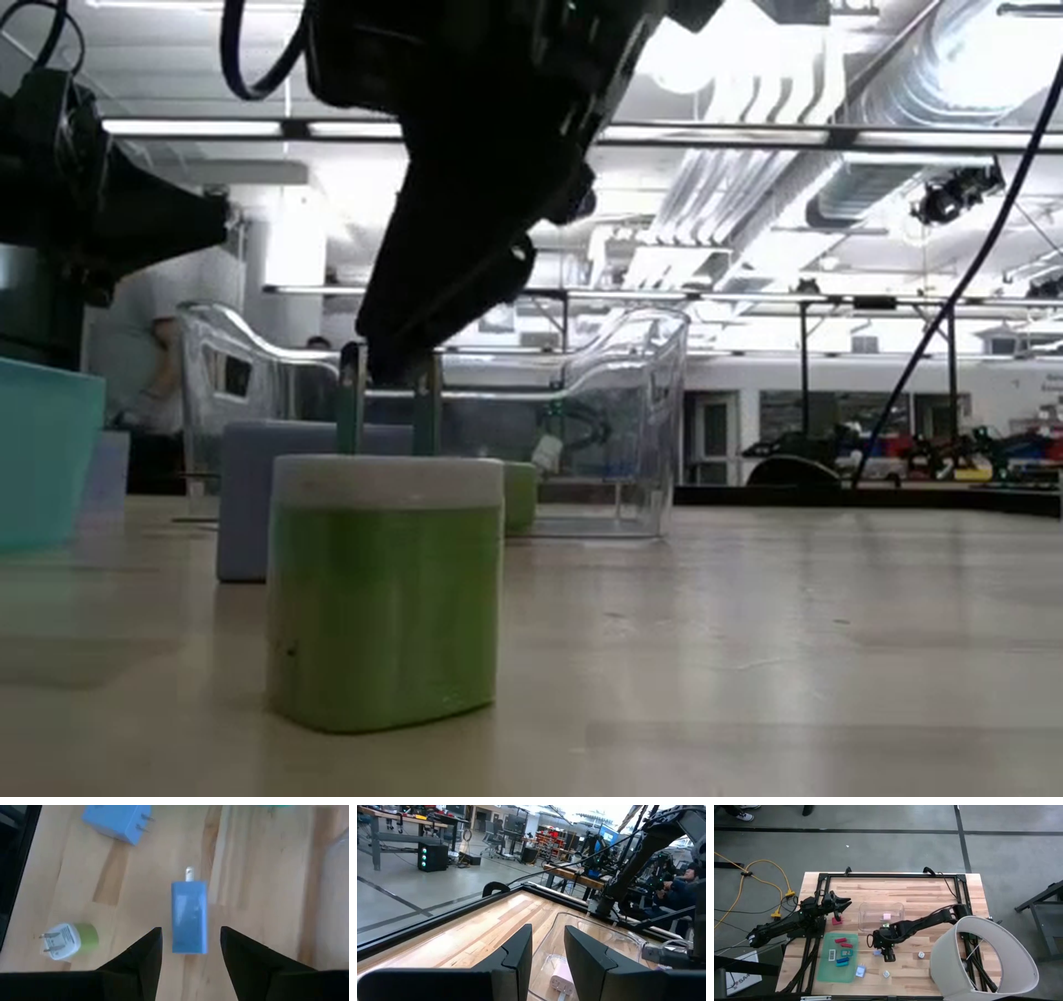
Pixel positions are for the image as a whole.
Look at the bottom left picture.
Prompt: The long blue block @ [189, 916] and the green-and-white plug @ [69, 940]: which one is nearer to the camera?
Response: The long blue block.

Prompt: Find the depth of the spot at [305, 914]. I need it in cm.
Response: 16.3 cm.

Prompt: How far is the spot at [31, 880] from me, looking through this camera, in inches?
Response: 8.4 in.

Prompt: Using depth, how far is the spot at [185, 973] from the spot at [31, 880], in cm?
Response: 21.3 cm.

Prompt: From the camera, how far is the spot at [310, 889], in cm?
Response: 16.5 cm.

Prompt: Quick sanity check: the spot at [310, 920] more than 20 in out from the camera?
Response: No.

